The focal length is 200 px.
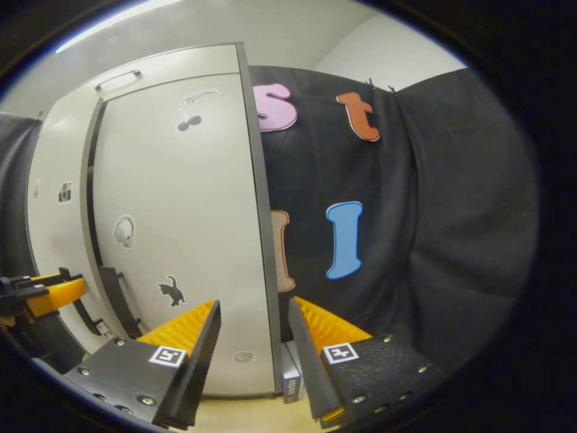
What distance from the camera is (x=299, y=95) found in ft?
1.822

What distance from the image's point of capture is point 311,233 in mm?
592

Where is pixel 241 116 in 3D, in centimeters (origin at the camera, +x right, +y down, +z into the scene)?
(-6.1, -16.7, 24.1)

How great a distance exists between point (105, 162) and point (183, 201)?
0.165 metres

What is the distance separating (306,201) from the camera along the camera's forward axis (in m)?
0.579

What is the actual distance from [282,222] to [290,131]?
32.2 cm

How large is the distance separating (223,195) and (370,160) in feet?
1.987

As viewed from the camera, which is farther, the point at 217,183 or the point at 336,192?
the point at 336,192

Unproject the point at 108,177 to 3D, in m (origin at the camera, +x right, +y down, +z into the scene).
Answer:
(-0.265, -0.071, 0.188)

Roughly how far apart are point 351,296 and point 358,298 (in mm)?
42

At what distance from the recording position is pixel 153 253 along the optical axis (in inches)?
8.42

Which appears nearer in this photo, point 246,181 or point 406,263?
point 246,181

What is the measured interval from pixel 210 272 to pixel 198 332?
16.3cm

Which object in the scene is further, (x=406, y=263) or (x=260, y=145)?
(x=406, y=263)

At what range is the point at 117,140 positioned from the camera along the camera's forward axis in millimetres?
188

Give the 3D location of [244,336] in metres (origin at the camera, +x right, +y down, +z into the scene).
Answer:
(-0.062, 0.226, 0.256)

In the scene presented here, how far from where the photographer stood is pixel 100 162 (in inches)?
7.14

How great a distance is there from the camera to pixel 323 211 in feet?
1.964

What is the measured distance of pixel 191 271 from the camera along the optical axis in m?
0.229

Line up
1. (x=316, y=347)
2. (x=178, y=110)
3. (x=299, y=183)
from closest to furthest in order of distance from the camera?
(x=316, y=347), (x=178, y=110), (x=299, y=183)

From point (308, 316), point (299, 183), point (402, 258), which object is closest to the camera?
point (308, 316)

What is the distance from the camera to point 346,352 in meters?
0.064

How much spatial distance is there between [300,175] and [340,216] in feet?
0.649
